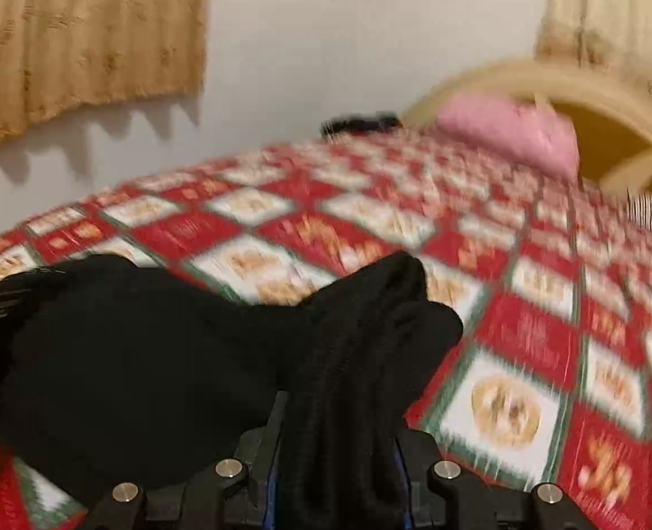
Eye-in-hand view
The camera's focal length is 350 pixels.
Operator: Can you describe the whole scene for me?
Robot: A gripper is holding a piece of black cloth above a bed with a red, white and green patterned cover. A pink pillow-like item lies near a curved headboard at the far end. Behind the bed are pale walls and hanging tan curtains.
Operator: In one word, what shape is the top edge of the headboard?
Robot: Curved
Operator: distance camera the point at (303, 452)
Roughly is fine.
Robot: 3 inches
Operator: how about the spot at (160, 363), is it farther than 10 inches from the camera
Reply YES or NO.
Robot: NO
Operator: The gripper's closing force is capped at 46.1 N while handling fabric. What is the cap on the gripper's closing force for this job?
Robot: The closing force is capped at 46.1 N.
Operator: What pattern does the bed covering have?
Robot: Checked squares with printed motifs
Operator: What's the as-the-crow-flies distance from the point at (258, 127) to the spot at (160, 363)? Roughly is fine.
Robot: 65 inches
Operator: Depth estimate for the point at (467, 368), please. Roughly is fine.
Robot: 8 inches
